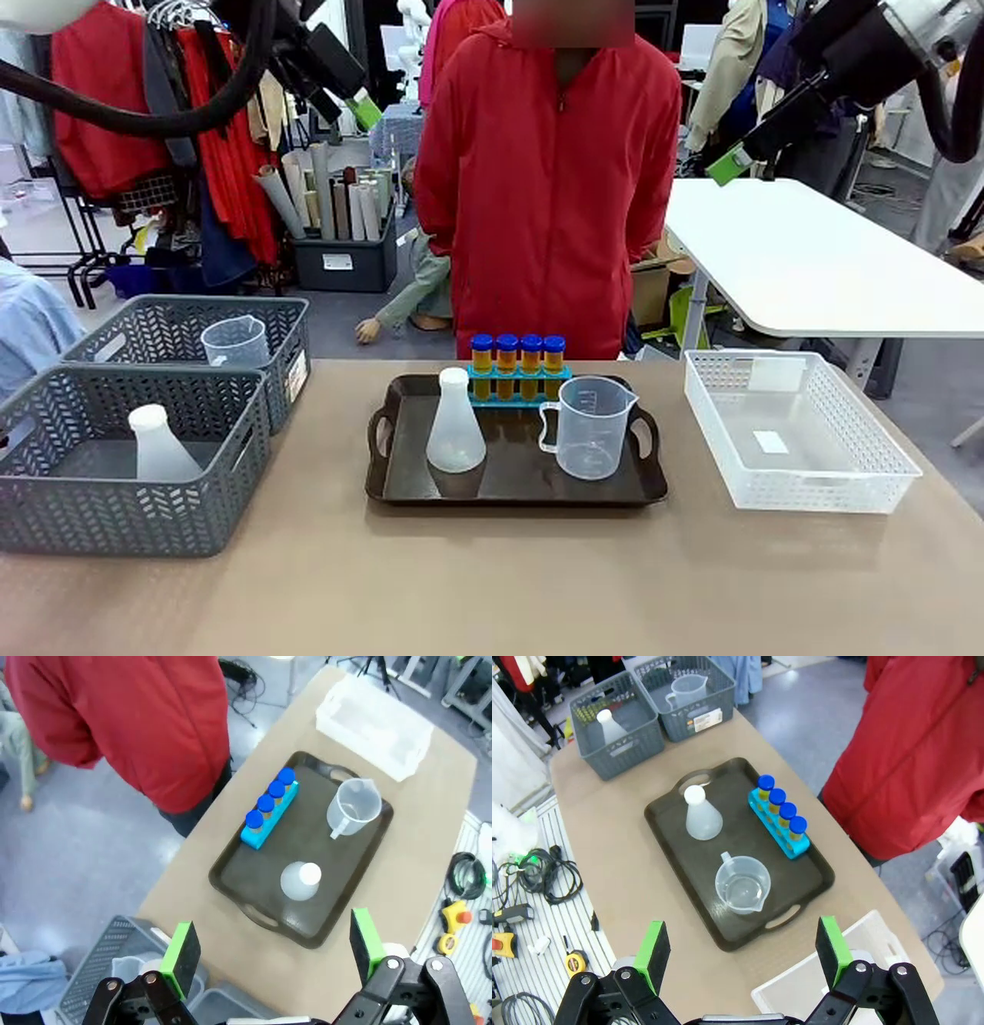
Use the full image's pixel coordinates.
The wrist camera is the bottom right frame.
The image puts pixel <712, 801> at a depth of 664 millimetres.
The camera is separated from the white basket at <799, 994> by 507 millimetres.
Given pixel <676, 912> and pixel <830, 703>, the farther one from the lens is pixel <830, 703>.
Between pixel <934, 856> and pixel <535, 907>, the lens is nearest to pixel <535, 907>.
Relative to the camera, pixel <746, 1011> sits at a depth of 497 millimetres.
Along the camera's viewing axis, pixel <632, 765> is 706 millimetres out.
